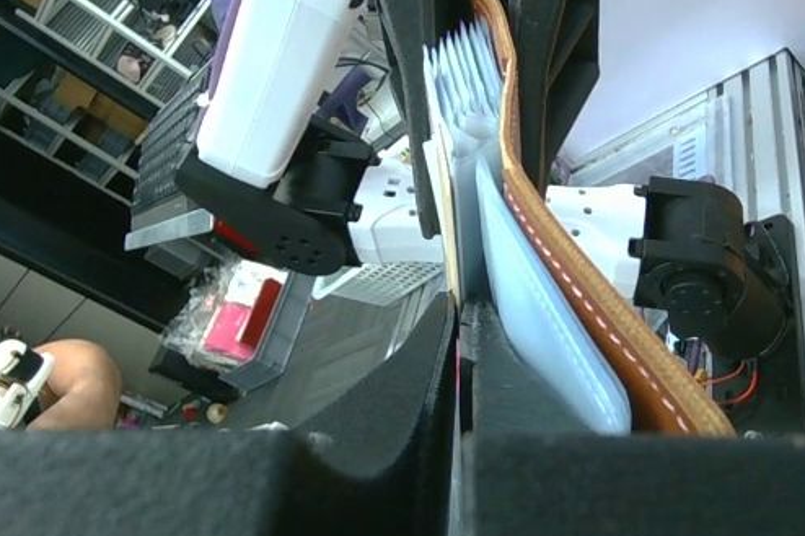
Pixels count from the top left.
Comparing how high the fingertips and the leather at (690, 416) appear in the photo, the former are higher.
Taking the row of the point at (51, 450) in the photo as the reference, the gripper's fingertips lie above it.
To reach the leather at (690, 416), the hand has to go right.
